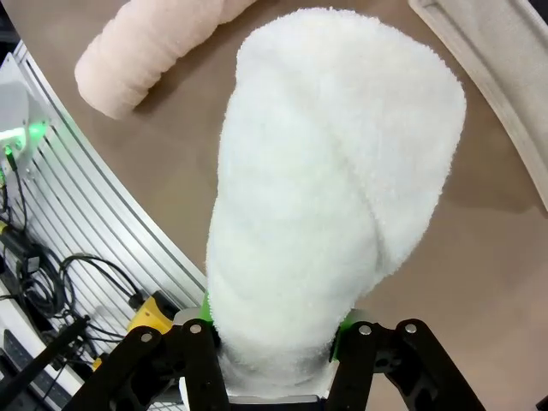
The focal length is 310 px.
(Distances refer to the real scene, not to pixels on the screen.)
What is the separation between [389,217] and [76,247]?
1.922ft

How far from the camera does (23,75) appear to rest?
0.431 m

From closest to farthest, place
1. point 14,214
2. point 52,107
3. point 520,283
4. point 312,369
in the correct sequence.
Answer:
point 312,369
point 520,283
point 52,107
point 14,214

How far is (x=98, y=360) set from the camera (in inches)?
21.46

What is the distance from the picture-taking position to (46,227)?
0.506 metres

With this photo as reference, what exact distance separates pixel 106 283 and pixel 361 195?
1.832 feet

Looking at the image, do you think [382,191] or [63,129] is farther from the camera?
[63,129]

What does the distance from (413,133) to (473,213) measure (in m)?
0.231

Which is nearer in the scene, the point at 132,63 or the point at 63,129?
the point at 132,63

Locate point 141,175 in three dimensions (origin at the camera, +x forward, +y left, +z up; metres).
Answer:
(0.289, 0.133, 0.037)

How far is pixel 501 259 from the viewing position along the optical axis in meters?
0.257

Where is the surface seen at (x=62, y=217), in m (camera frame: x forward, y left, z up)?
(0.491, 0.399, -0.010)

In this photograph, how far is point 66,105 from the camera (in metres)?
0.281

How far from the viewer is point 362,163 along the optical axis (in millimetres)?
79

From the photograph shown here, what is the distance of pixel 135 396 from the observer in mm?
81

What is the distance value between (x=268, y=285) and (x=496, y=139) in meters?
0.264

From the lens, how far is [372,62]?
70 mm

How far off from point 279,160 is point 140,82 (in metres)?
0.204

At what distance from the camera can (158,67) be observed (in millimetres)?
223

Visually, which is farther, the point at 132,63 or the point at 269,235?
the point at 132,63

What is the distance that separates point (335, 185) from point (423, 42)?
0.230 metres

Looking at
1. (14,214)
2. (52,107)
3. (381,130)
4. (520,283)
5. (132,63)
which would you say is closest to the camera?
(381,130)

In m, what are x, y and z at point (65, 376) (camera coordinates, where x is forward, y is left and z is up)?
(0.561, 0.514, -0.404)
